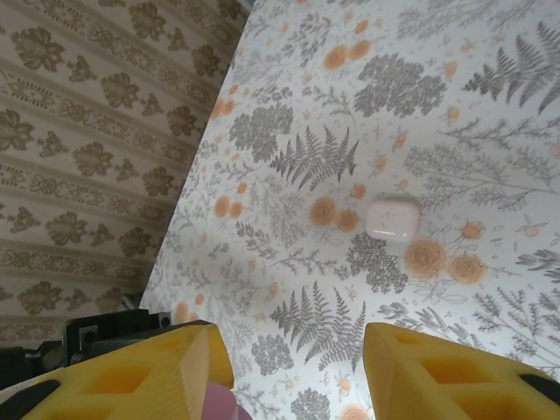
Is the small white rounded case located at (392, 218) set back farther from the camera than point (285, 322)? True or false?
False

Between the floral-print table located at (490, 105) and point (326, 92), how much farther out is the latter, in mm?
155 millimeters

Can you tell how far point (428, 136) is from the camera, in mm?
389 millimeters

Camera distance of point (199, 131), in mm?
778 millimeters

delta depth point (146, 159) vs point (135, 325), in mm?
517 millimeters

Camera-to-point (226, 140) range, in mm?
646 millimeters

